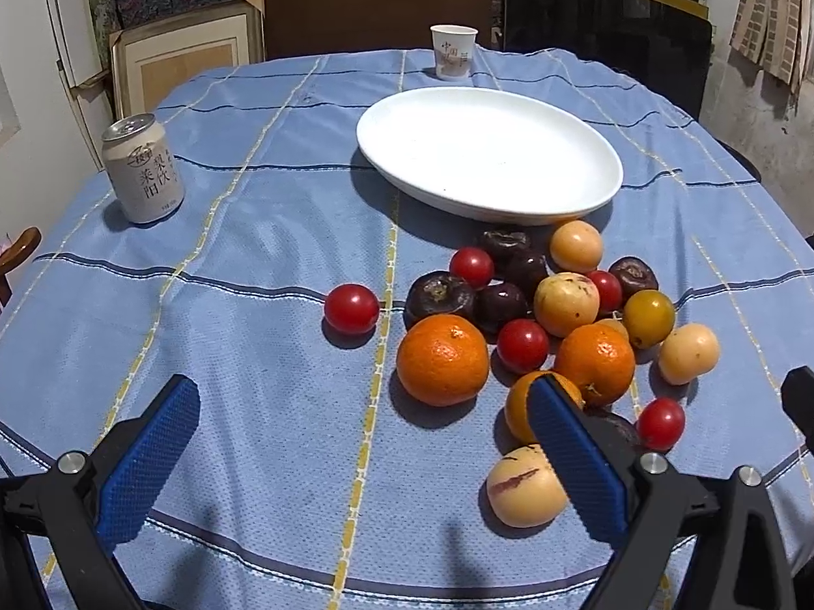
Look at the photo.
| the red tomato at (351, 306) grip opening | 3 cm |
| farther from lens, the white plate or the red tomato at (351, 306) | the white plate |
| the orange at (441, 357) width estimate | 4 cm |
